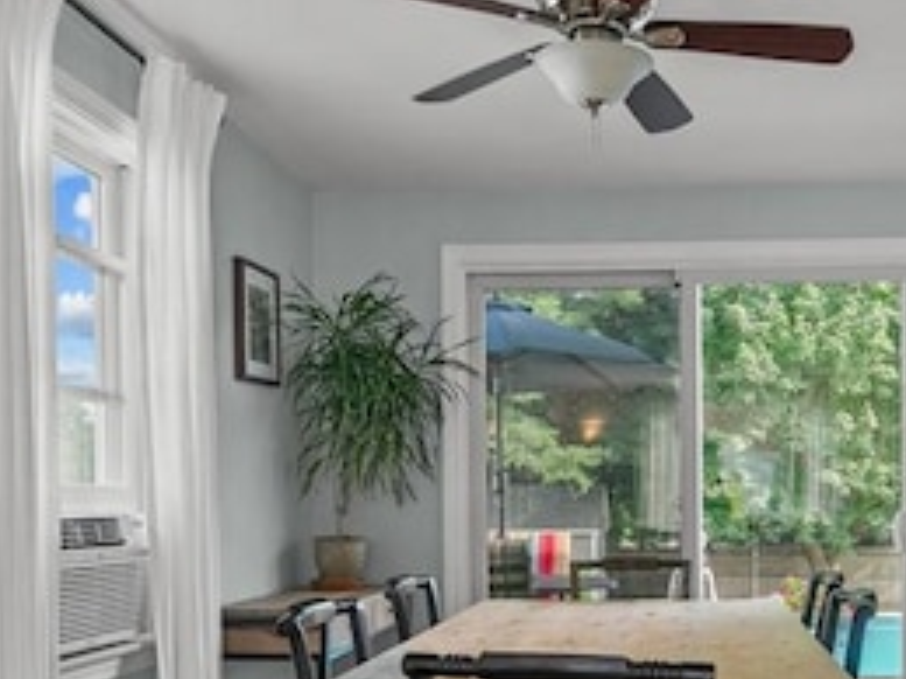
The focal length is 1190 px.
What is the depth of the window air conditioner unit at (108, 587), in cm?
307.0
